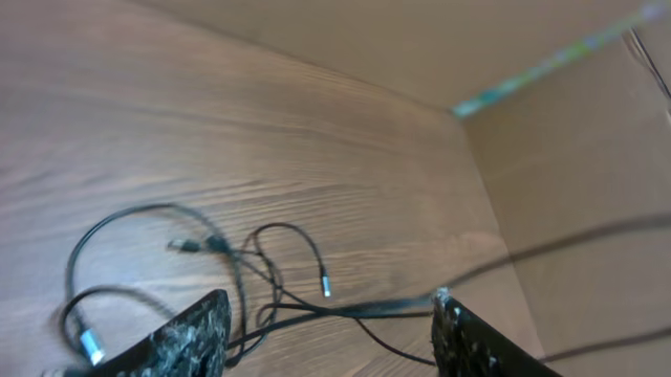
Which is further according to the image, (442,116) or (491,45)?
(442,116)

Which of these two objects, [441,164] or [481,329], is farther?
[441,164]

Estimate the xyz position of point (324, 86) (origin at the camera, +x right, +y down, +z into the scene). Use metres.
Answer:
(-0.024, -0.204, 0.675)

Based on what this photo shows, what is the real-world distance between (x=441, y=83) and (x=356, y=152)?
36.7 cm

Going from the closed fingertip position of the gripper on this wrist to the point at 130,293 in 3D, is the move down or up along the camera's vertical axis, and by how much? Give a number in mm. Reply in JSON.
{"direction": "down", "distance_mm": 71}

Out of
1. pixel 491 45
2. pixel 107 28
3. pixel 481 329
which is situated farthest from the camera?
pixel 491 45

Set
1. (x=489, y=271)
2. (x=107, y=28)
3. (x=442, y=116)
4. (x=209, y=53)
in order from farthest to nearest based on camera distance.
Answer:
(x=442, y=116) > (x=489, y=271) > (x=209, y=53) > (x=107, y=28)

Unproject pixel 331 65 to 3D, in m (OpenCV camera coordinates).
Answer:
(-0.010, -0.254, 0.698)

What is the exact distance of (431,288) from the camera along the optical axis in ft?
2.187

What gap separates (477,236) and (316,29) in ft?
2.074

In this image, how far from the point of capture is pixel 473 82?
2.962 feet

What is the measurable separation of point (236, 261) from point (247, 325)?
0.253 feet

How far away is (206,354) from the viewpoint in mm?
79

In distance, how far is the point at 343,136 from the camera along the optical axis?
0.656 metres

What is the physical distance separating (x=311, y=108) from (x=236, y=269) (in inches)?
13.01

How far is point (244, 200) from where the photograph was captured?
18.19 inches

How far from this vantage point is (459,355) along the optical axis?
0.078m

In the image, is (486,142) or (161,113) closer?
(161,113)

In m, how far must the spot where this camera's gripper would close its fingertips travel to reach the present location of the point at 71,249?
0.335

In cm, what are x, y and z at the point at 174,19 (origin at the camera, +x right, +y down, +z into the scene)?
(-23.7, -24.8, 49.4)

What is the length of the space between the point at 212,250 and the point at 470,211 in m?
0.702

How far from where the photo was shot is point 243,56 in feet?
1.832

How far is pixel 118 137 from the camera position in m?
0.383

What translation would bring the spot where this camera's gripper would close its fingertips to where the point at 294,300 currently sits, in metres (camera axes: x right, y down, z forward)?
(-0.056, 0.116, 0.362)

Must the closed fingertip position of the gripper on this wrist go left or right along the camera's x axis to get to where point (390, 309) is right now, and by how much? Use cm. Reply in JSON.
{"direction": "right", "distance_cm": 9.1}

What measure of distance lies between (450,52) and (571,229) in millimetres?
548

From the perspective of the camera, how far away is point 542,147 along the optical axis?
3.019ft
